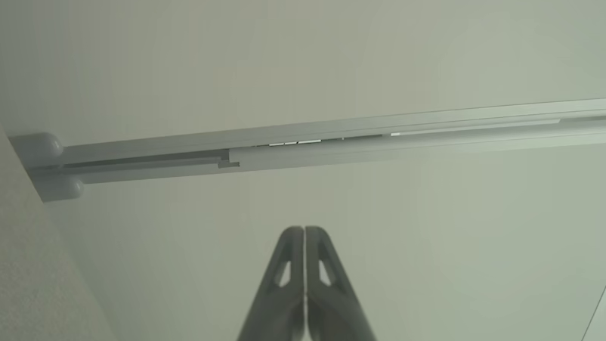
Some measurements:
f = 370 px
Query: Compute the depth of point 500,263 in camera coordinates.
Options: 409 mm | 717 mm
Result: 717 mm
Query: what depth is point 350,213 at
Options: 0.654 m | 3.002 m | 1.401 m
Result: 0.654 m
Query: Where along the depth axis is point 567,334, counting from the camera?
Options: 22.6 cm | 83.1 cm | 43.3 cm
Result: 83.1 cm
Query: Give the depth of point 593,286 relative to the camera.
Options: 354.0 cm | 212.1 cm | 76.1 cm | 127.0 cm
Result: 76.1 cm
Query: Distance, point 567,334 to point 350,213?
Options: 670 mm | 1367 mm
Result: 670 mm
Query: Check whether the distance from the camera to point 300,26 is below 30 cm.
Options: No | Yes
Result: No
